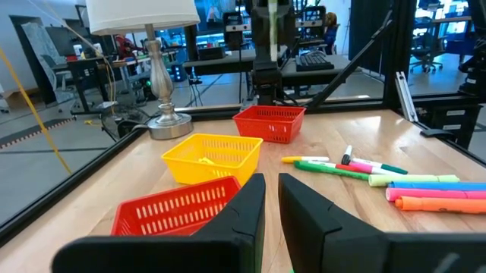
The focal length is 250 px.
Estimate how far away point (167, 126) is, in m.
0.672
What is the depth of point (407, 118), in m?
0.638
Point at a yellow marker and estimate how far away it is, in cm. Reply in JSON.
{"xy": [287, 159], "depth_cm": 48.4}
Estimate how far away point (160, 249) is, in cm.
3.6
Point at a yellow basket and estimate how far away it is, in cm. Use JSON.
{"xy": [211, 156], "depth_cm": 51.6}
